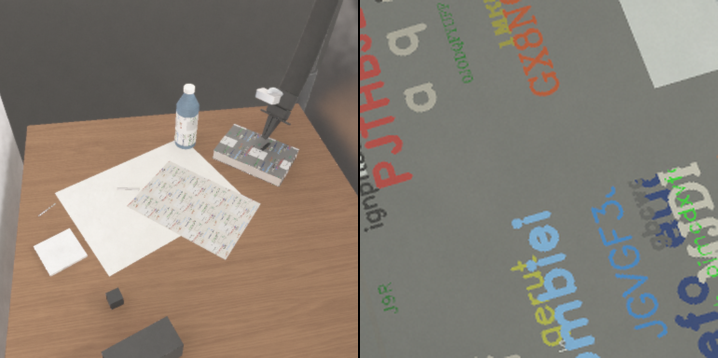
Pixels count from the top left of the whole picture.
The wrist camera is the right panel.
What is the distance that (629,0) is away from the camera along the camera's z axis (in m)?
0.155

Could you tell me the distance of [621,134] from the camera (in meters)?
0.149

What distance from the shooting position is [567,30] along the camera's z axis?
15.3cm

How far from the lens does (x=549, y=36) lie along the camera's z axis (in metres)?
0.152

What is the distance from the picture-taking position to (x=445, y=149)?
0.146 m

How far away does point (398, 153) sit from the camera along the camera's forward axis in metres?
0.145

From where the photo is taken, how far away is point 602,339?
0.457ft

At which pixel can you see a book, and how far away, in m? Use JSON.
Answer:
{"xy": [425, 175], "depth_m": 0.144}
